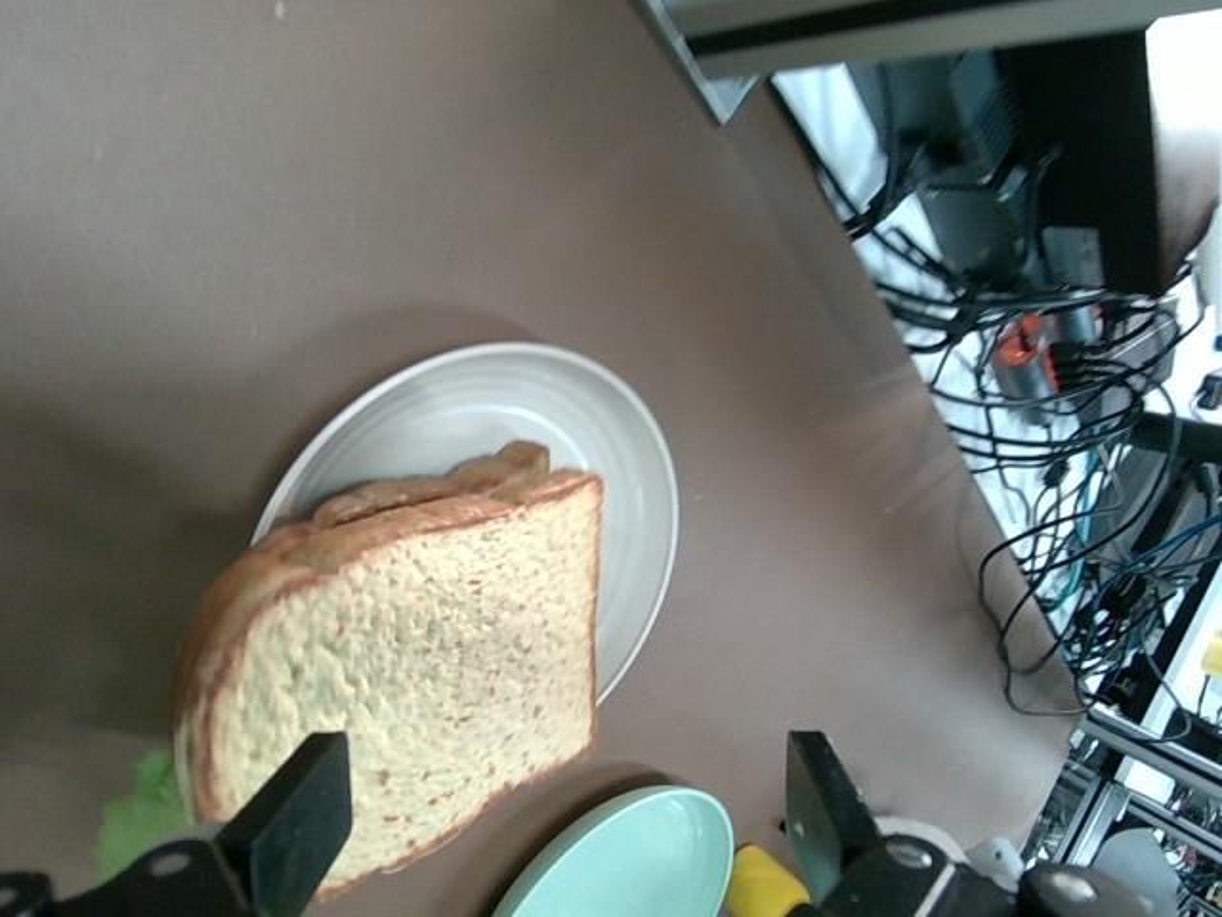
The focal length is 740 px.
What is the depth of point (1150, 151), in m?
0.396
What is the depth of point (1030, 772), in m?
1.063
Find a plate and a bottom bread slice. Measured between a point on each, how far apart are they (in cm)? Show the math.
Plate: pixel (455, 405), depth ≈ 29.6 cm
Bottom bread slice: pixel (434, 640), depth ≈ 25.0 cm
Difference in the image plane ≈ 8.3 cm
Depth difference = 29.6 − 25.0 = 4.6 cm
Straight-line distance = √(difference in the image plane² + depth difference²) = √(8.3² + 4.6²) = 9.5 cm
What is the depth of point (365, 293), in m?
0.269
